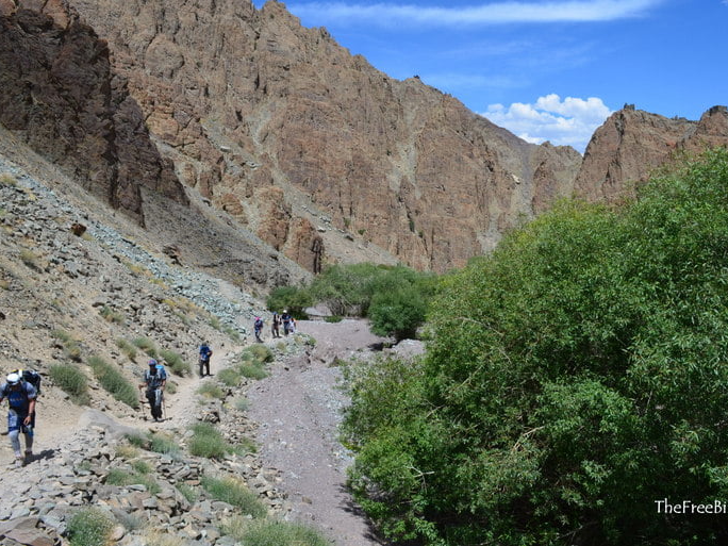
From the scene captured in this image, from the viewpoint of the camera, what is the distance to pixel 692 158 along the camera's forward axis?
1445 centimetres

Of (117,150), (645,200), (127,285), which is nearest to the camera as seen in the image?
(645,200)

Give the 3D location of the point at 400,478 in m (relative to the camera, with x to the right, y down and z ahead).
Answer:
(0.85, 4.71, 13.81)

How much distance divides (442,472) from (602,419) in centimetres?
433

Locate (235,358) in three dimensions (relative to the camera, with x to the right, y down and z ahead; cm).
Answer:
(-575, 383, 2736)

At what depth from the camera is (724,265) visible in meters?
10.4

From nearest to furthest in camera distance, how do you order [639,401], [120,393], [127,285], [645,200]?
1. [639,401]
2. [645,200]
3. [120,393]
4. [127,285]

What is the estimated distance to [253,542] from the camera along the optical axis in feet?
33.2

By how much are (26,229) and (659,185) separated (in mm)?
20681

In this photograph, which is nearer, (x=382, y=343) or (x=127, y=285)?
(x=127, y=285)

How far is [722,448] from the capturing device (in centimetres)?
912

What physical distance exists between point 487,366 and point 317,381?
16570 mm

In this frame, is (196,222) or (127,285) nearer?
(127,285)

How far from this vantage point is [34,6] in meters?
52.9

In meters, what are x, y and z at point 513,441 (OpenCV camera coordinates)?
(2.99, 3.36, 11.97)

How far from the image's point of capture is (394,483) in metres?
13.6

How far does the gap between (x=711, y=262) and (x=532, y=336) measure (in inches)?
138

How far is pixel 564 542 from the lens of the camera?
1224 centimetres

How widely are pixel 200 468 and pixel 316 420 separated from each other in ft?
31.3

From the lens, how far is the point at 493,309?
1359cm

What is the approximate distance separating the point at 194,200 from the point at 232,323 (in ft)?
135

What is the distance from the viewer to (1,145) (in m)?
35.1

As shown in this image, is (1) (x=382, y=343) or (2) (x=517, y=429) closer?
(2) (x=517, y=429)
